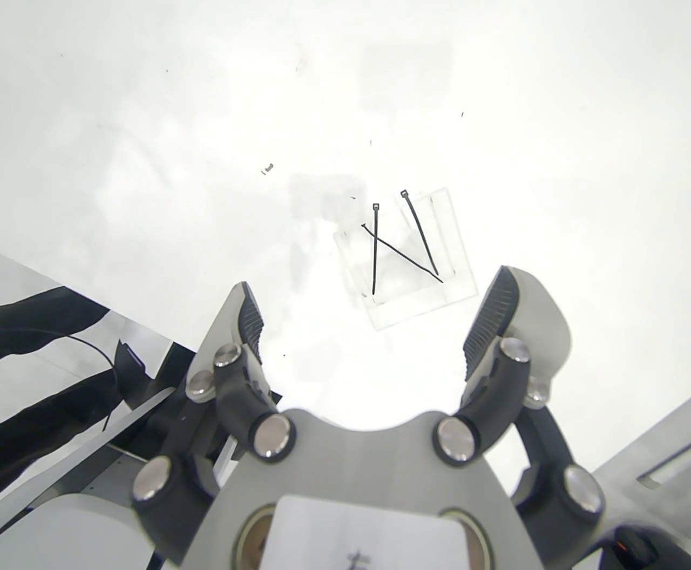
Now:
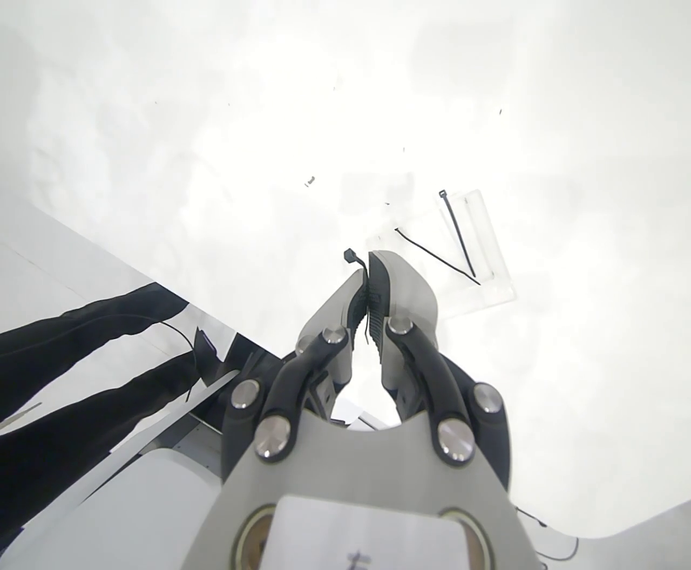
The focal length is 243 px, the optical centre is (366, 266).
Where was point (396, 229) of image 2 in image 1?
[363, 225]
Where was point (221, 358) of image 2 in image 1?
[152, 375]
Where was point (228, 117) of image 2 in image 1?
[165, 87]
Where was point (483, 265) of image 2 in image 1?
[446, 264]
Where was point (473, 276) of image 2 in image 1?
[436, 274]
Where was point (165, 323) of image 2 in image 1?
[74, 336]
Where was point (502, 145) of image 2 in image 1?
[463, 148]
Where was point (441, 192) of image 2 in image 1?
[403, 192]
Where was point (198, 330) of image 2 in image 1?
[121, 343]
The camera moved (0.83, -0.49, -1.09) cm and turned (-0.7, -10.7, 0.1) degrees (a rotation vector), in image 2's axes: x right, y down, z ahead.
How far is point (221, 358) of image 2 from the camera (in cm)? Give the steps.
Same point in image 1: (152, 375)
Lens distortion: small
With the camera's turn undone = (152, 375) rotated by (0.7, 10.7, -0.1) degrees = (223, 358)
Parallax in x = 223 - 221 = 2 px, too small to triangulate
Depth ~ 75.1 cm
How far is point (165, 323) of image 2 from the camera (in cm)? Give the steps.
Same point in image 1: (74, 336)
Lens distortion: small
With the camera's turn undone = (74, 336) rotated by (0.7, 10.7, -0.1) degrees = (166, 322)
Parallax in x = 166 - 165 = 1 px, too small to triangulate
Depth ~ 121.5 cm
